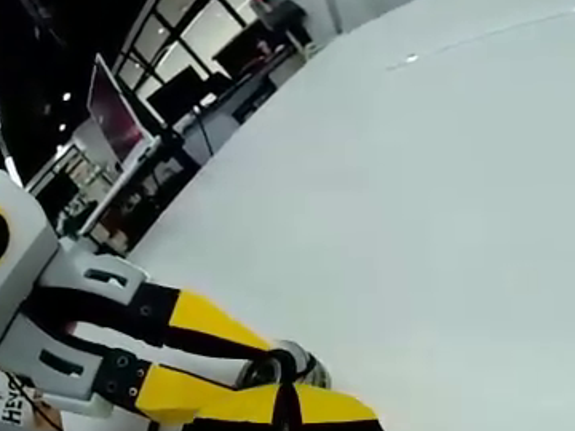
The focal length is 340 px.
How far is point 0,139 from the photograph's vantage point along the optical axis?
2.694 m

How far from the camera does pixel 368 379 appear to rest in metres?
0.127

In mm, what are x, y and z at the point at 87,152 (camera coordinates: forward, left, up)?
(4060, 2784, 883)

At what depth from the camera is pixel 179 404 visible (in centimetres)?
11.3

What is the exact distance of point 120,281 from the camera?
0.156 metres

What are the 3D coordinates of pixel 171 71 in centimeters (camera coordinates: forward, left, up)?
(388.2, 148.2, 185.8)

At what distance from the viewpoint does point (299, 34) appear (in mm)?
2170

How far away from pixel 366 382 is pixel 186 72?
105.54 inches

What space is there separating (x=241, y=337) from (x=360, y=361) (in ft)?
0.174

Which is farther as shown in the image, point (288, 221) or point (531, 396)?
point (288, 221)

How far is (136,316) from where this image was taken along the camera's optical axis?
14.2cm

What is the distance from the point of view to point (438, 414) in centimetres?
9.6

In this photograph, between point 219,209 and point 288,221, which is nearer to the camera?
point 288,221

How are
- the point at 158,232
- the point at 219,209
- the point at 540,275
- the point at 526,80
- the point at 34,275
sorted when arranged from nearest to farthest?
the point at 540,275, the point at 34,275, the point at 526,80, the point at 219,209, the point at 158,232

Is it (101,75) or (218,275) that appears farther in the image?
(101,75)

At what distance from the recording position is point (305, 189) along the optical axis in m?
0.301

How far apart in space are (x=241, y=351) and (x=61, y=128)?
5101 millimetres

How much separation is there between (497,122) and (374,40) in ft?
1.794

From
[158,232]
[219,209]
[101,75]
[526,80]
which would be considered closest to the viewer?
[526,80]

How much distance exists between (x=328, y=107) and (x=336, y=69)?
9.61 inches

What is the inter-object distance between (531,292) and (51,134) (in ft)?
16.883

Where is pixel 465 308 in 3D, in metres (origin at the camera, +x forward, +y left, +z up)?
(0.122, -0.073, -0.038)

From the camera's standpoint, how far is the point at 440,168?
0.199m
